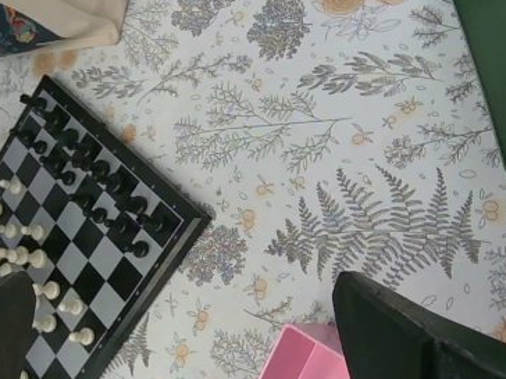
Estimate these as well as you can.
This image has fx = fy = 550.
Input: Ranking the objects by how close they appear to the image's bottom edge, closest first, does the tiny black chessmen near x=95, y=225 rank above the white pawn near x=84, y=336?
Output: No.
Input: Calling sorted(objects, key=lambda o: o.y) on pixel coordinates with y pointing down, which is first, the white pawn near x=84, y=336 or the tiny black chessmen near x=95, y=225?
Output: The tiny black chessmen.
